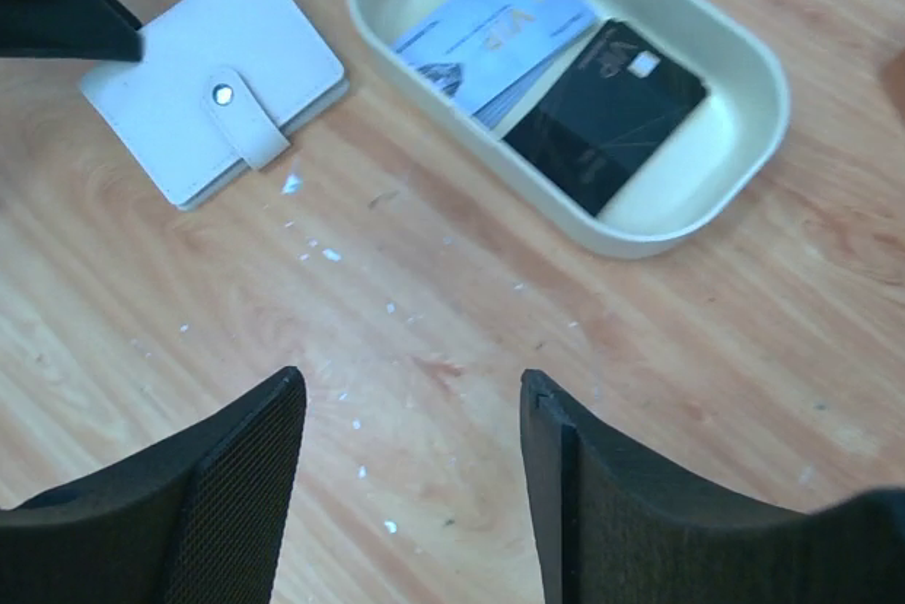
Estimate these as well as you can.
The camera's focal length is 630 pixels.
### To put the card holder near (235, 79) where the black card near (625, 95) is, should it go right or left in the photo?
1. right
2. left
1. right

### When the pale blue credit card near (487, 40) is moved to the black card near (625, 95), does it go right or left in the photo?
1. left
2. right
2. right

